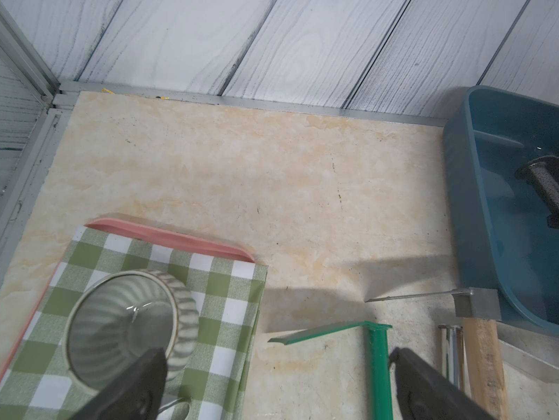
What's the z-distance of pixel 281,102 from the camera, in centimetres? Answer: Approx. 43.1 cm.
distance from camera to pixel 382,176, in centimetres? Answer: Approx. 38.2 cm.
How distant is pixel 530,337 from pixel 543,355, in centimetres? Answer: Approx. 2.1 cm.
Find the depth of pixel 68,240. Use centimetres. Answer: Approx. 27.1 cm.
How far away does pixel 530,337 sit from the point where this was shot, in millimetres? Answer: Approx. 307 mm.
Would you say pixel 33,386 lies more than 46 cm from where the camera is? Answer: No.
